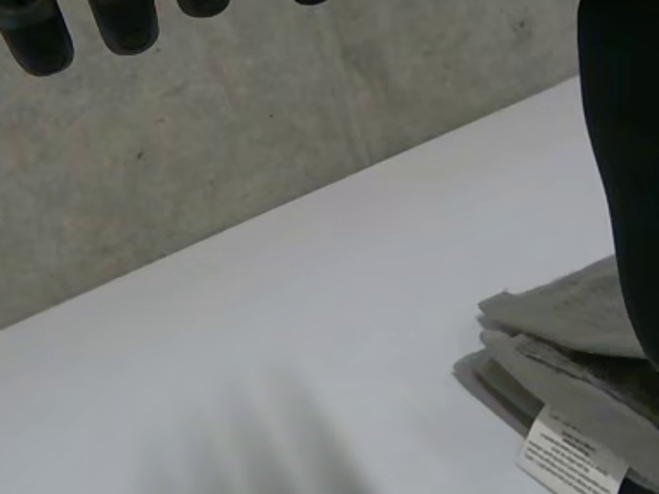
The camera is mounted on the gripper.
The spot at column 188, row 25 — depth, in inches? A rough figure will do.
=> It's roughly 25 inches from the lens.
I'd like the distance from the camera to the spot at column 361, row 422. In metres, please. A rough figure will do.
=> It's 0.34 metres away.
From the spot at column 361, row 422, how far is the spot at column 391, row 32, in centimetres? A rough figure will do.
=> I get 47 centimetres.
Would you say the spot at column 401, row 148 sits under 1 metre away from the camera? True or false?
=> True.
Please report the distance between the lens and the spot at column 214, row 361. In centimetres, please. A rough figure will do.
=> The depth is 45 centimetres.
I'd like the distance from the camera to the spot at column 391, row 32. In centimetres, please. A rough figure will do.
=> That's 69 centimetres.
